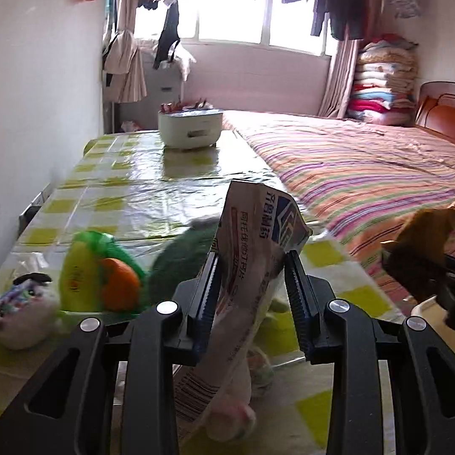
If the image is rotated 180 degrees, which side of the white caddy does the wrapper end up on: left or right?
Left.
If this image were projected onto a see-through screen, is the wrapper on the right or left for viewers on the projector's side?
Right.
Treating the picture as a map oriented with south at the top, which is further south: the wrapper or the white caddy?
The white caddy.
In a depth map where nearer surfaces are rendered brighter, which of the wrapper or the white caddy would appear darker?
The white caddy.
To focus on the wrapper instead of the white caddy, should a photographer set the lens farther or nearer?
Nearer.
